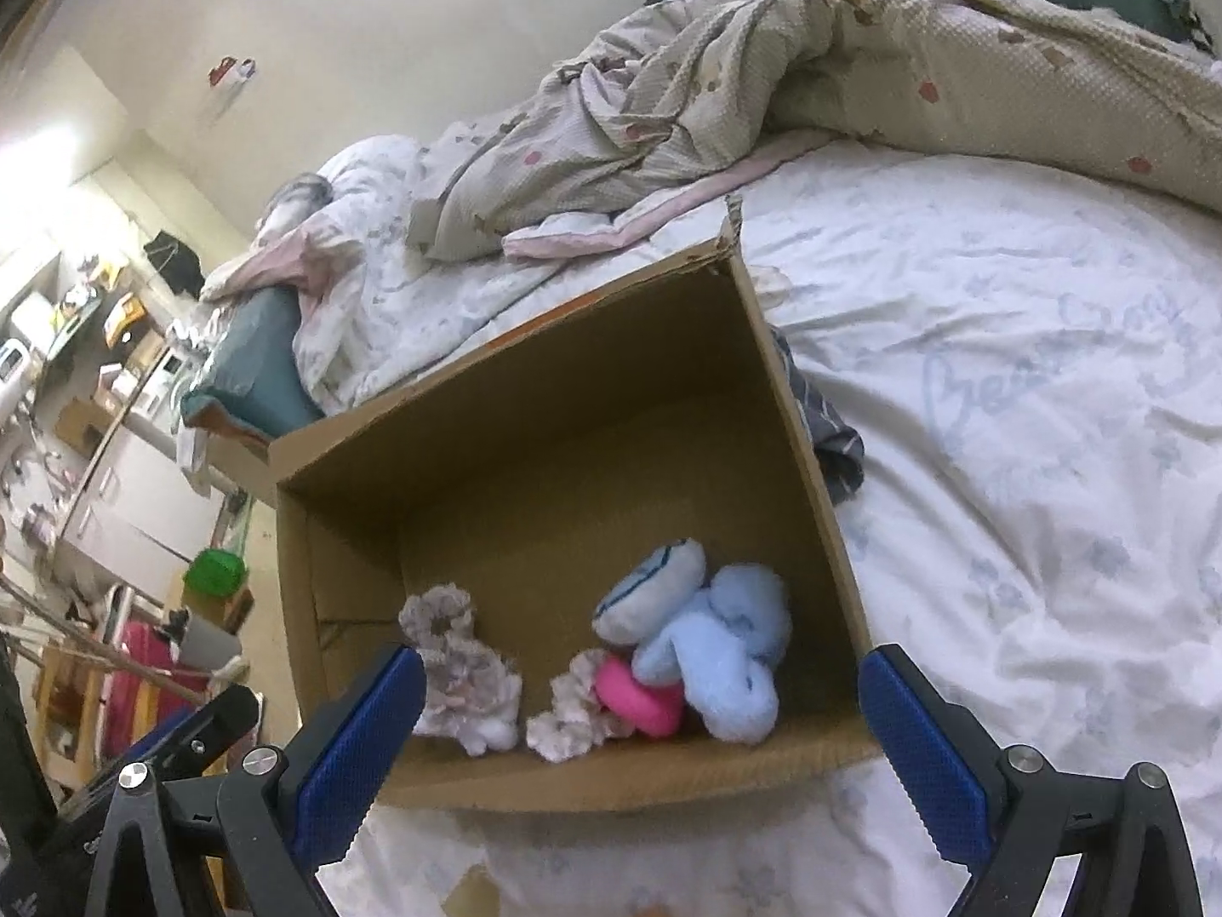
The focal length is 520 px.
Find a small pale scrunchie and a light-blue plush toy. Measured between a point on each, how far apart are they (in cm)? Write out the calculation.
Small pale scrunchie: at (574, 714), depth ≈ 24.4 cm
Light-blue plush toy: at (718, 643), depth ≈ 19.5 cm
Offset in the image plane ≈ 8.2 cm
Depth offset = 24.4 − 19.5 = 4.9 cm
Total distance = √(offset in the image plane² + depth offset²) = √(8.2² + 4.9²) = 9.6 cm
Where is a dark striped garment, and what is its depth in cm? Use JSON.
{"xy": [828, 438], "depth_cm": 27.0}
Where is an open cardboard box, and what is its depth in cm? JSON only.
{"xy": [565, 438], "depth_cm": 30.5}
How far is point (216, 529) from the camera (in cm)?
208.5
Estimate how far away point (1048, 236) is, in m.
0.291
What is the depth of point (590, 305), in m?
0.194
